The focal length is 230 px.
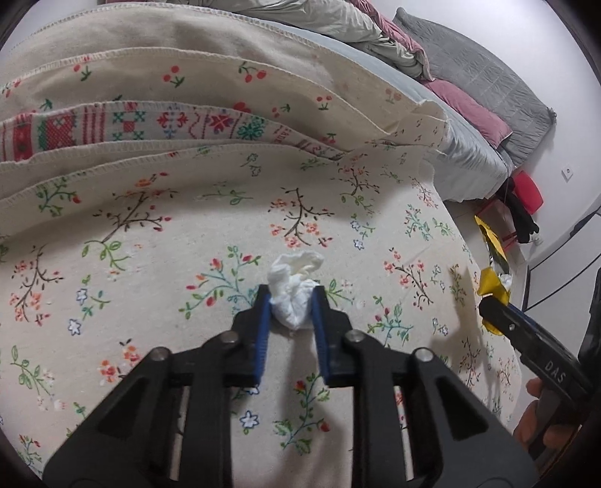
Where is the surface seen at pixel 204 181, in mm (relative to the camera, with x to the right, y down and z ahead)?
(-58, -37, 145)

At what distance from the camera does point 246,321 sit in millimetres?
89

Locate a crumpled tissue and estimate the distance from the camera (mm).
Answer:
(294, 289), 120 mm

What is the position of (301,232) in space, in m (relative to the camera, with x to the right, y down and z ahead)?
(0.007, -0.002, 0.162)

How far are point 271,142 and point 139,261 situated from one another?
11.9 centimetres

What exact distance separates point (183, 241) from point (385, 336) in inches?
5.68

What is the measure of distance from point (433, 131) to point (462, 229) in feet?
3.478

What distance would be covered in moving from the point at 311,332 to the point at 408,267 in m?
0.111

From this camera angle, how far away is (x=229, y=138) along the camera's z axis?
0.137m

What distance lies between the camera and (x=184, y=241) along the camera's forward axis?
4.96 inches

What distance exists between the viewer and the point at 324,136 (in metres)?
0.164

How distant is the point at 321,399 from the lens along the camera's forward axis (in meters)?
0.104

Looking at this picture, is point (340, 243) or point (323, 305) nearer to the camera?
point (323, 305)

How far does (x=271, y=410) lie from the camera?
93 mm

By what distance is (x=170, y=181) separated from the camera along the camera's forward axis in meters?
0.128

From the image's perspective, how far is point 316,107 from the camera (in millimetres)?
140

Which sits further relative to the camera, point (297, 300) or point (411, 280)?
point (411, 280)

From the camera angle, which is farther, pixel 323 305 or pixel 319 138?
pixel 319 138
